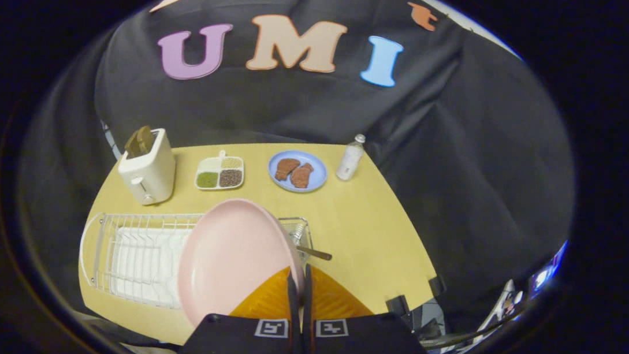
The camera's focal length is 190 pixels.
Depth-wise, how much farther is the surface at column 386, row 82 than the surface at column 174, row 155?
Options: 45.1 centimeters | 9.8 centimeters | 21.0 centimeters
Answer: 9.8 centimeters
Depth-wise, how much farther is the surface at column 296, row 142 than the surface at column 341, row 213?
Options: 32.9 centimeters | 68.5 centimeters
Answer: 32.9 centimeters
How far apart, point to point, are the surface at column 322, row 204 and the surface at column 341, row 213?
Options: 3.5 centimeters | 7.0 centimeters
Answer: 7.0 centimeters
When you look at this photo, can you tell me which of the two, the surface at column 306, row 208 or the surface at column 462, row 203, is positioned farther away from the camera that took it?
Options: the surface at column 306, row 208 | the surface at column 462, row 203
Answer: the surface at column 462, row 203
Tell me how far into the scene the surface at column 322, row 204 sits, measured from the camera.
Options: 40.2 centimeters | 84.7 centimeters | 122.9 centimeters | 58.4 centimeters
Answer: 58.4 centimeters
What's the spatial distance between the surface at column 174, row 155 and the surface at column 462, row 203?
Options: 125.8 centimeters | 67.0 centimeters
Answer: 125.8 centimeters
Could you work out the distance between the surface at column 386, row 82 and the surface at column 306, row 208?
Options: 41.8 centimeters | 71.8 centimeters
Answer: 71.8 centimeters
